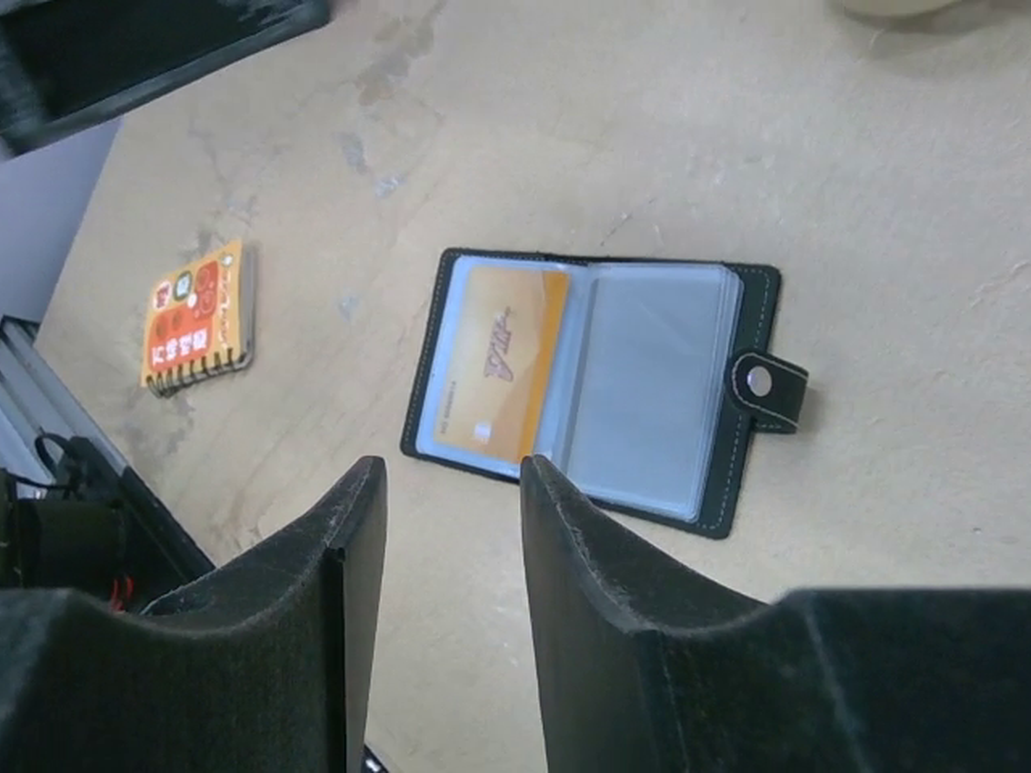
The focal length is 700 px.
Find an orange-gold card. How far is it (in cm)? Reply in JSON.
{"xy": [514, 297], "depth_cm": 31.6}
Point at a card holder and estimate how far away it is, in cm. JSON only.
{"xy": [595, 366], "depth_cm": 28.9}
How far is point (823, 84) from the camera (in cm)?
26.2
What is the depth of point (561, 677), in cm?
9.0
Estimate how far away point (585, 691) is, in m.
0.073
